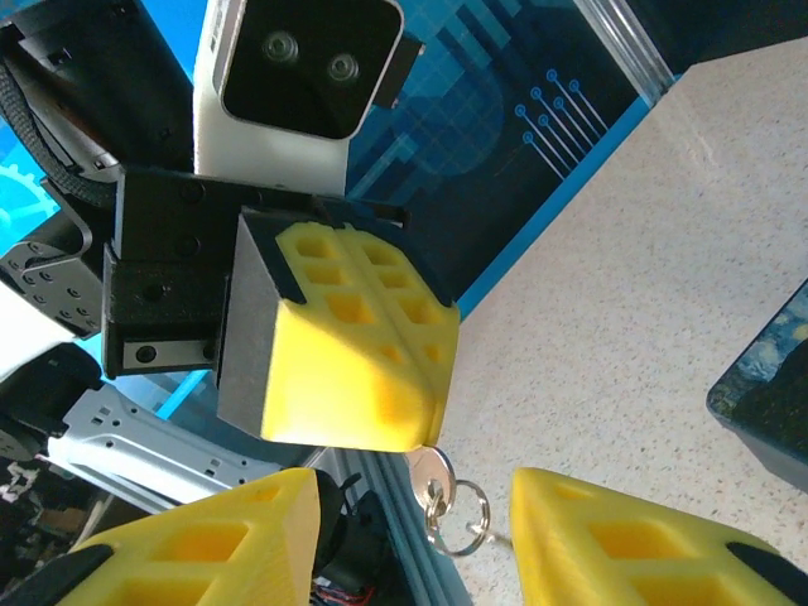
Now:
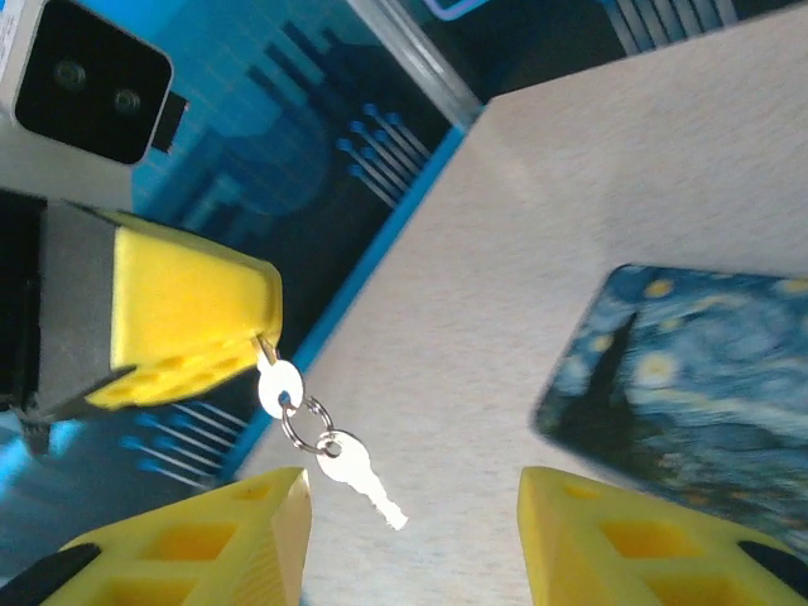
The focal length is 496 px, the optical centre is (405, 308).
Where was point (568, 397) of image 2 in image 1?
[753, 381]
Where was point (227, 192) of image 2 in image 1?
[404, 150]
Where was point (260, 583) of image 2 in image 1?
on the gripper
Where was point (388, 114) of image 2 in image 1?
[569, 81]
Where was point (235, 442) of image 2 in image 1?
hidden
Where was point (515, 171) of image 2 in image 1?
[710, 146]
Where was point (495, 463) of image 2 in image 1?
[649, 441]
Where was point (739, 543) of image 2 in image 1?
on the gripper
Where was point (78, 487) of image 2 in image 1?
hidden
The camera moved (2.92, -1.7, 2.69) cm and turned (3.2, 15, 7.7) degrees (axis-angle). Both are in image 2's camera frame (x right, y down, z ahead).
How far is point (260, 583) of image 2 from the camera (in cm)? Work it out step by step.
Same point in image 1: it moves with the camera, so can't triangulate
Depth ≈ 6.7 cm
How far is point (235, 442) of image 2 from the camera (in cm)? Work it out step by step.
Same point in image 1: hidden, so can't triangulate
Depth ≈ 76.3 cm
